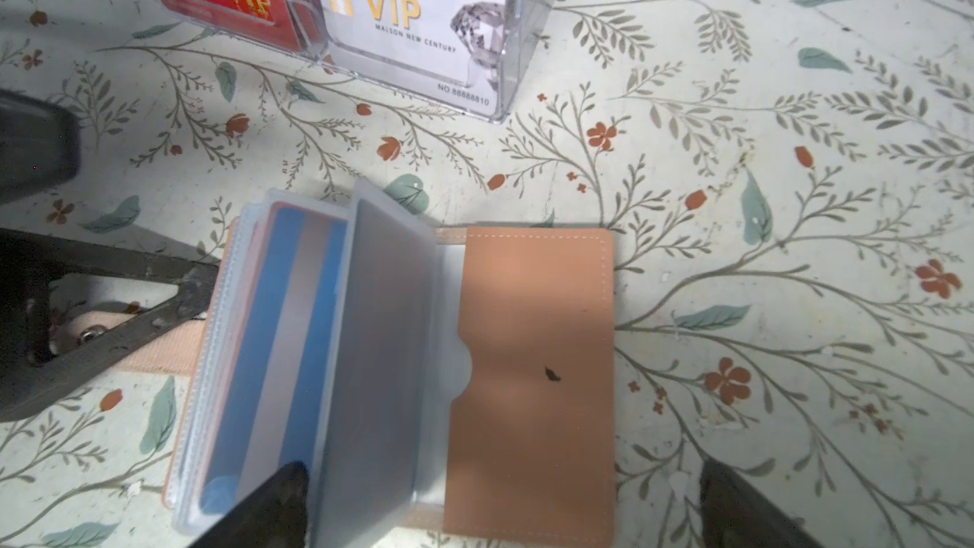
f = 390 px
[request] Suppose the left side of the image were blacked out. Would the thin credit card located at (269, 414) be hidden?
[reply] Yes
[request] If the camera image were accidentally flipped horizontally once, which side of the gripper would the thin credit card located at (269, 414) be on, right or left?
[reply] Right
